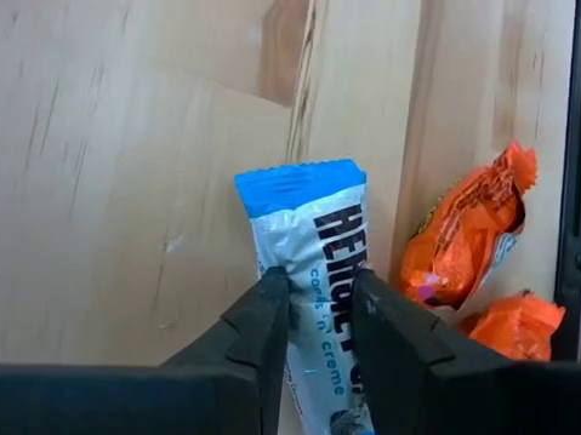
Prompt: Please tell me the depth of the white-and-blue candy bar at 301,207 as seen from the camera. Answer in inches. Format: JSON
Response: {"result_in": 3.9}

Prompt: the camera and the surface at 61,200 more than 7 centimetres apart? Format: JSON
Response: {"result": true}

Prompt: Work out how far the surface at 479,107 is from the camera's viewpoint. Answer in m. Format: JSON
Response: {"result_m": 0.155}

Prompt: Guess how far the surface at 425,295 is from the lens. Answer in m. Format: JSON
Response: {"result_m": 0.121}

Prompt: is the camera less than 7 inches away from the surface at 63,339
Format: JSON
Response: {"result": true}

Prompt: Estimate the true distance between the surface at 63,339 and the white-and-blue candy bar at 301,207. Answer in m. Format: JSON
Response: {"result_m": 0.064}

